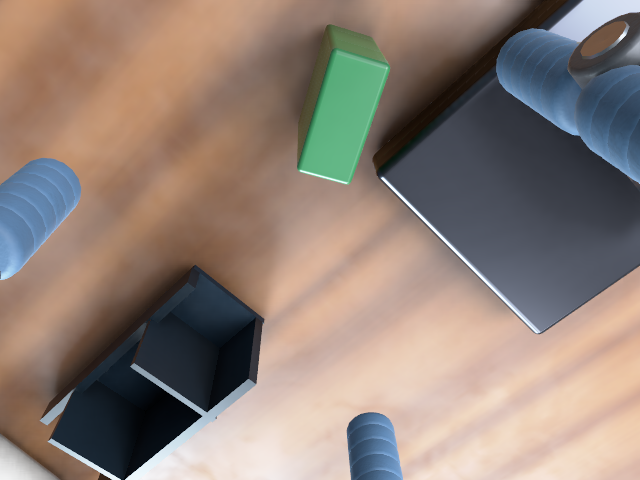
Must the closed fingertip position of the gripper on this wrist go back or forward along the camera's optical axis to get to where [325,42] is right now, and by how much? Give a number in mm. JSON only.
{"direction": "forward", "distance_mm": 70}

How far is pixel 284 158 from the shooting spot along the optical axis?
11.25 inches

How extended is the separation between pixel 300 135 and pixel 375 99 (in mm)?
43

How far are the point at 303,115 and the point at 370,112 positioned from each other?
0.049 meters

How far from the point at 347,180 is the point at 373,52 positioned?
48mm

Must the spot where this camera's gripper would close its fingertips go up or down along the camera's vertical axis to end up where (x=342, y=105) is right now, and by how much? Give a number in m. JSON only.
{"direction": "up", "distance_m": 0.050}

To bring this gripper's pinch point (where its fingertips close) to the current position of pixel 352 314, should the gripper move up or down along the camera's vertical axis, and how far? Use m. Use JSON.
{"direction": "down", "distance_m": 0.040}

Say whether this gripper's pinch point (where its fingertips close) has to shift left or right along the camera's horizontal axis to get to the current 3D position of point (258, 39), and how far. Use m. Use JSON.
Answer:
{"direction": "left", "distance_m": 0.026}

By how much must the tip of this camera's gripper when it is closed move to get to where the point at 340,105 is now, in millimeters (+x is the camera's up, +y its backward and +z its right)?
(50, -47, 9)

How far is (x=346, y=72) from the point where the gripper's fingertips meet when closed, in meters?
0.074

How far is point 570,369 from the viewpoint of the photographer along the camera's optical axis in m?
0.352

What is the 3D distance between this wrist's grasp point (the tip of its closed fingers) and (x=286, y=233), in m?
0.139

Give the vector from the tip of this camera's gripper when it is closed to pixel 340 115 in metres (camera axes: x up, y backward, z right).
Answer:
(0.047, -0.048, 0.009)

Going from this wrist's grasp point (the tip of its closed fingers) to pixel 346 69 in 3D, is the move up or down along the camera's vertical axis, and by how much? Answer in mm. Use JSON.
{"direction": "up", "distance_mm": 61}

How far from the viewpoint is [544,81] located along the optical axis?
0.116m

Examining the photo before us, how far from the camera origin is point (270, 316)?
1.079 feet

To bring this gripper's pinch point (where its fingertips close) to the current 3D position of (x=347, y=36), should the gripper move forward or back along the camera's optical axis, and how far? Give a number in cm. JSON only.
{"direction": "forward", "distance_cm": 7.1}

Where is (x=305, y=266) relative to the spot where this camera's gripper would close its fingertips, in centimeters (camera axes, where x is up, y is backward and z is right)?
(-1.3, -14.7, -0.7)

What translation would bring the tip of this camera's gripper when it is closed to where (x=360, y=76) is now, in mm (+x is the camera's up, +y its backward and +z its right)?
(59, -42, 15)

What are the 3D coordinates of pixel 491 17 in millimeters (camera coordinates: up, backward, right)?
(97, -258, 75)
